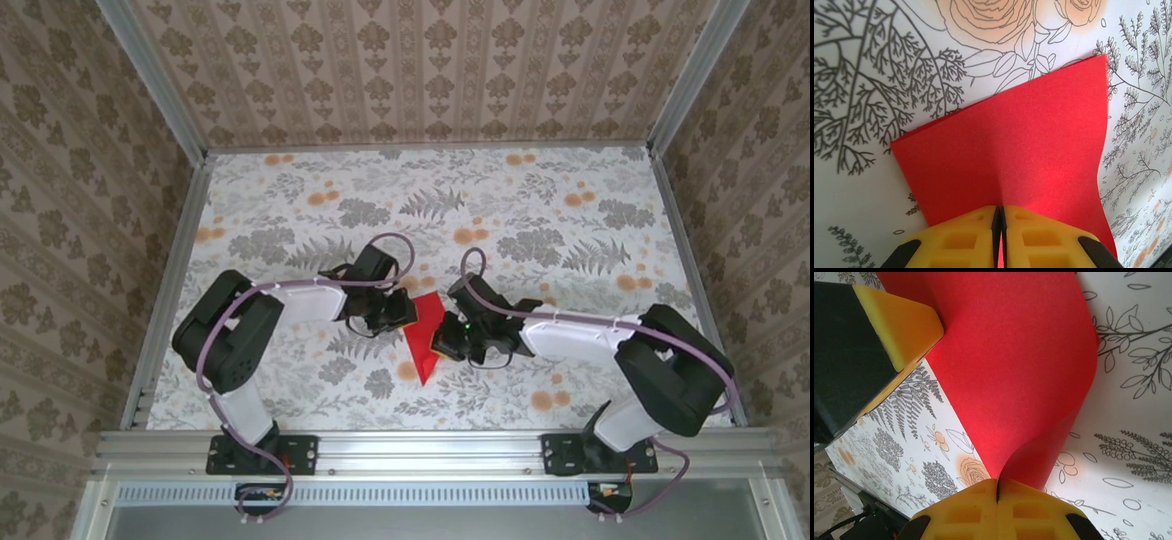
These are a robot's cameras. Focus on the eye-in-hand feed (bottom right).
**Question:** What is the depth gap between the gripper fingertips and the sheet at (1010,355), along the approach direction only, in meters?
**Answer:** 0.029

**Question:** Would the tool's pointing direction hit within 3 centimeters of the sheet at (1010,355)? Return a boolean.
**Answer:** false

